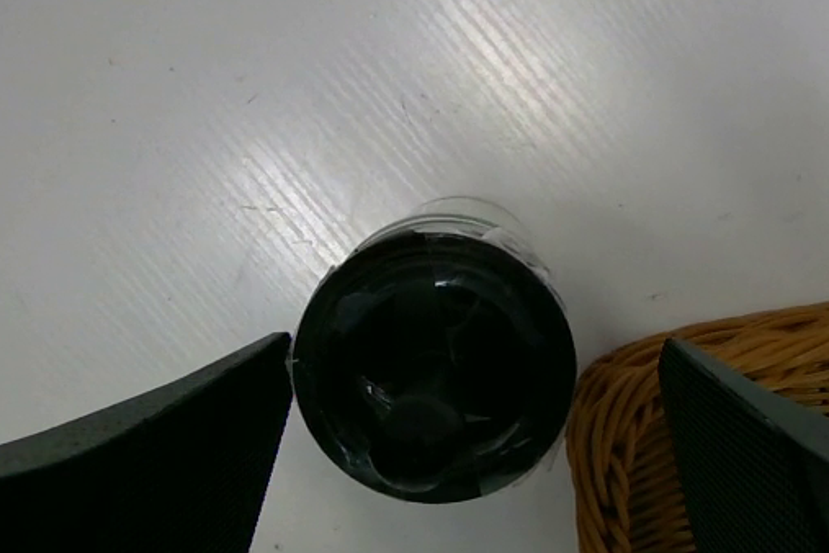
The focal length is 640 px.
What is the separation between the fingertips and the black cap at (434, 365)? 2.1 cm
